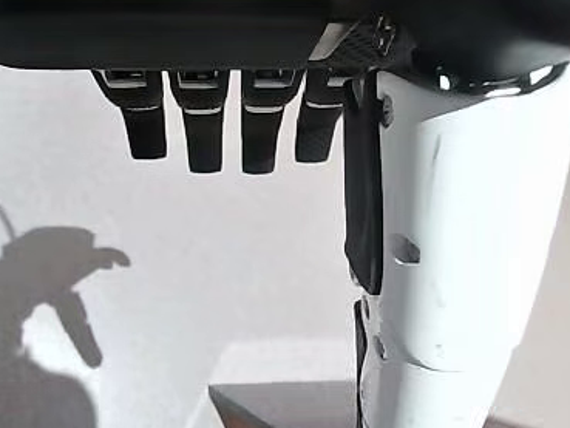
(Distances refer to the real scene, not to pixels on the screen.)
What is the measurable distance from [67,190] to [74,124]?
0.092 m

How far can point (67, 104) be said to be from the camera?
628 mm

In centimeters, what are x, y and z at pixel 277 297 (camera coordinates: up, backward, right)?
(-11.5, -69.7, -1.2)

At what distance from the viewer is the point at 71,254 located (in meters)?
0.583

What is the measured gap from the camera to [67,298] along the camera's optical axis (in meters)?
0.567

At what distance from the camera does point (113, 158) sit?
63.9 centimetres

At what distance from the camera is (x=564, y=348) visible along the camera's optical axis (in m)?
0.907

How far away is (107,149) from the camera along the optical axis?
2.095ft

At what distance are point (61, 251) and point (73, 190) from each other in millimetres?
77

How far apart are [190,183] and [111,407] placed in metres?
0.297

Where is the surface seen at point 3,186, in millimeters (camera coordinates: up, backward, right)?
(33, -566, -334)

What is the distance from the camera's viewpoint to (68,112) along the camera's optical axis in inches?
24.68

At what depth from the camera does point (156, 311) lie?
0.614 metres

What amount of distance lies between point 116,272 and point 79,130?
19.2 centimetres

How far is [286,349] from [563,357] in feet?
1.692

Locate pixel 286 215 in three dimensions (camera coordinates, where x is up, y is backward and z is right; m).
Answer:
(-0.002, -0.738, 0.000)

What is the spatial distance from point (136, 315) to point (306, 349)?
0.238 metres

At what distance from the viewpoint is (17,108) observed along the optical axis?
23.47 inches
